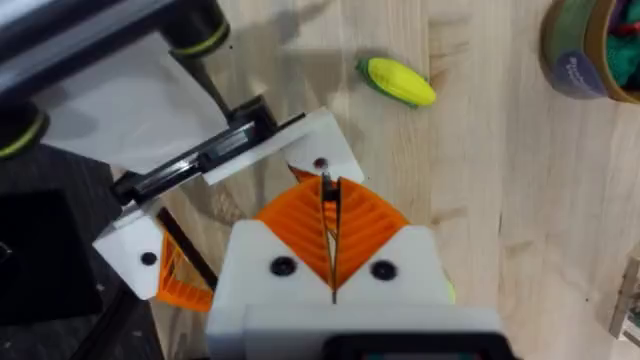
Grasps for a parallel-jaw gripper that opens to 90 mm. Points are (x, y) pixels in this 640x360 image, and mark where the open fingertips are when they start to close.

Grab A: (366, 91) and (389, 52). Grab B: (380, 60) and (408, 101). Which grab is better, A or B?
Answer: A

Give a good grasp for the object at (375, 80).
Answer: [[384, 105], [405, 56]]

